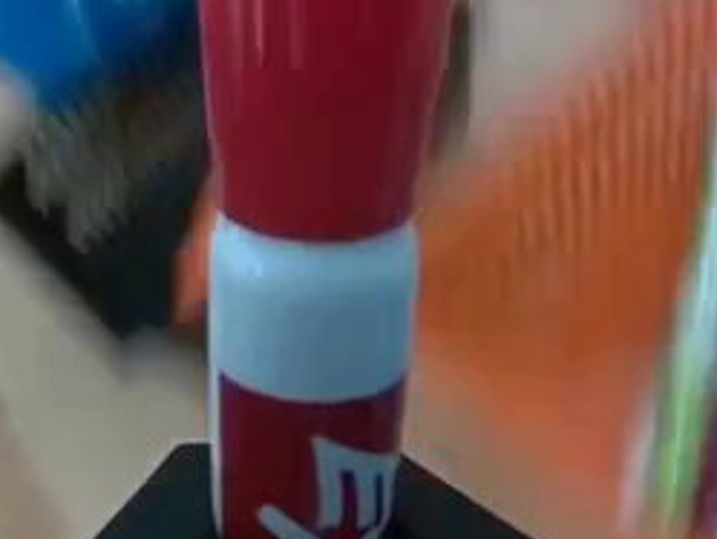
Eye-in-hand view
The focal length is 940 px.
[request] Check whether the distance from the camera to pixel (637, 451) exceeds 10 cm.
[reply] Yes.
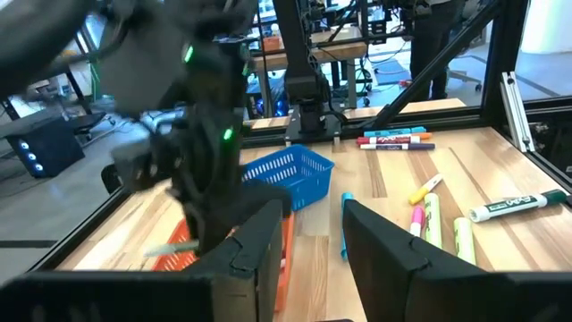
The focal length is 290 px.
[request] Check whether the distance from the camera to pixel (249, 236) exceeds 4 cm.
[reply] Yes.
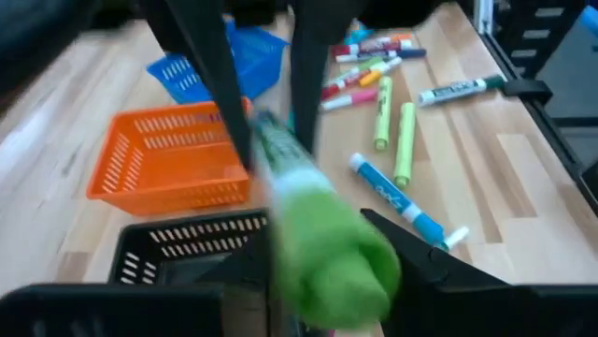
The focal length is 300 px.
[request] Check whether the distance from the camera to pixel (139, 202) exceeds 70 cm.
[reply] No.
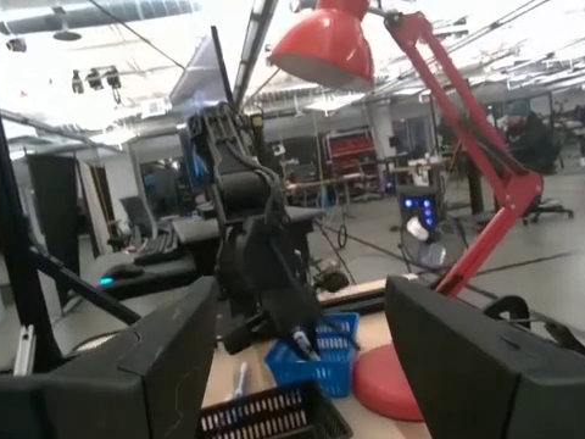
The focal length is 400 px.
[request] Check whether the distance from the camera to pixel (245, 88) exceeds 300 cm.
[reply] Yes.
